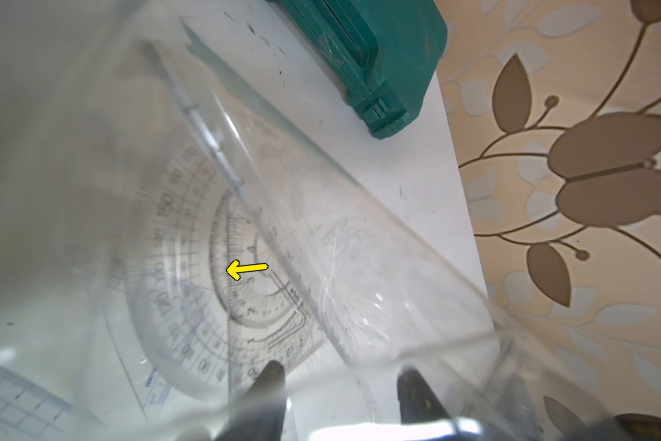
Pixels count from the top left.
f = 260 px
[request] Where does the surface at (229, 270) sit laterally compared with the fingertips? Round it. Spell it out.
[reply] Nine centimetres left
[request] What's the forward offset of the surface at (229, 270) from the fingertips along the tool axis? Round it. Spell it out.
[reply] Ten centimetres
